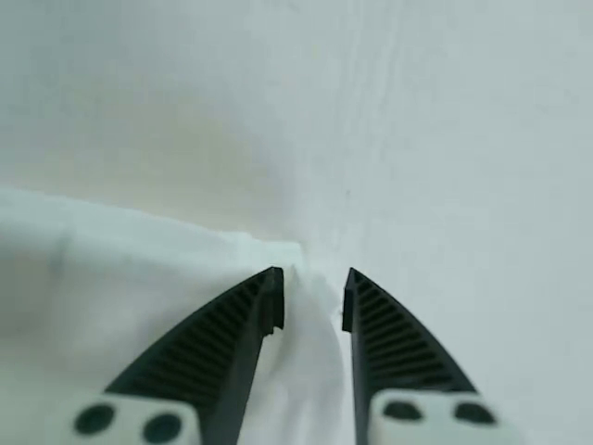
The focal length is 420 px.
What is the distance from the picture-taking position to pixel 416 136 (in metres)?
0.155

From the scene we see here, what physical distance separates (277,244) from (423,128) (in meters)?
0.070

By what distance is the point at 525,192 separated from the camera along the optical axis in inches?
6.36

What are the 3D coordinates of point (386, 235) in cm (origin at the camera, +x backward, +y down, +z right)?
(-16.2, 0.5, 3.1)

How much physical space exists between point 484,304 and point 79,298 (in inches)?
6.23

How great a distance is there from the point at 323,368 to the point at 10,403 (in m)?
0.126

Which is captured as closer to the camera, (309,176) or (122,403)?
(122,403)

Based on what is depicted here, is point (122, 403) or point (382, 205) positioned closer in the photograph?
point (122, 403)

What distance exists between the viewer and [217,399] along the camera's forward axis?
8.2cm

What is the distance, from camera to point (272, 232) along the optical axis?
6.26 inches

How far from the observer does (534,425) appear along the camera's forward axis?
18.0 cm

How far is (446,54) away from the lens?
150mm

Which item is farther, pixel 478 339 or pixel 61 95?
pixel 478 339

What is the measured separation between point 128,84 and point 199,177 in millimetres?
40

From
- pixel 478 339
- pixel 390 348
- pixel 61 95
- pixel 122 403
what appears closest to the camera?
pixel 122 403

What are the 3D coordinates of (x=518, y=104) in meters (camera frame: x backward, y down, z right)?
(-0.155, -0.044, 0.078)

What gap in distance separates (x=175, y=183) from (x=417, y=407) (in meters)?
0.114

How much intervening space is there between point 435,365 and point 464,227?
0.086 m

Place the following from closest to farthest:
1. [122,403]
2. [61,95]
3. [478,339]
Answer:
[122,403] → [61,95] → [478,339]

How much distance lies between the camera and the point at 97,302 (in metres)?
0.160

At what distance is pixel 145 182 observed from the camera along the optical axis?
15.3cm

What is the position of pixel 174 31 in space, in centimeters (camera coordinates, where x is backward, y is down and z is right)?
(-14.4, -6.6, -4.5)

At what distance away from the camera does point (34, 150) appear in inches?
5.88
